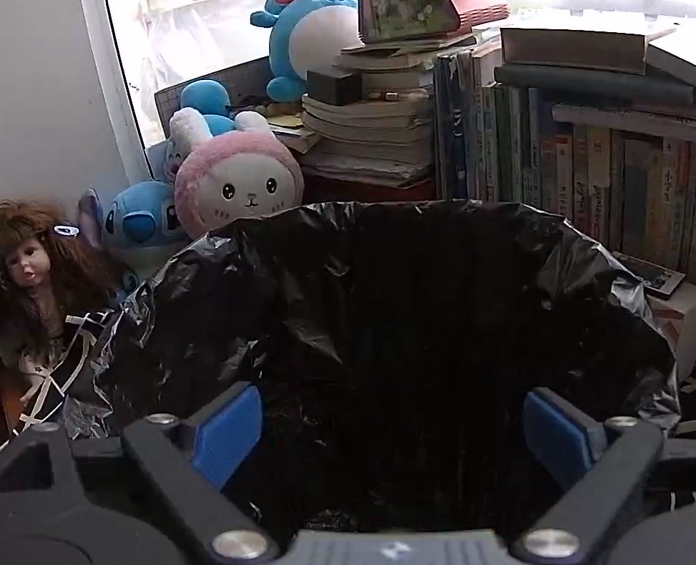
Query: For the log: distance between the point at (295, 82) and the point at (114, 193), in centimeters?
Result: Approx. 32.2 centimeters
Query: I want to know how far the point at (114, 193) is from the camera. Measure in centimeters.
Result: Approx. 74.8 centimeters
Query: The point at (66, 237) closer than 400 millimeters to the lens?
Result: No
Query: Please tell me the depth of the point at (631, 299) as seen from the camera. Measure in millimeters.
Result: Approx. 190 millimeters
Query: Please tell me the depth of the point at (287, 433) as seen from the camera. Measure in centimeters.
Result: Approx. 37.8 centimeters
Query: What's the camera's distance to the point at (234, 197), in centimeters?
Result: Approx. 62.7 centimeters
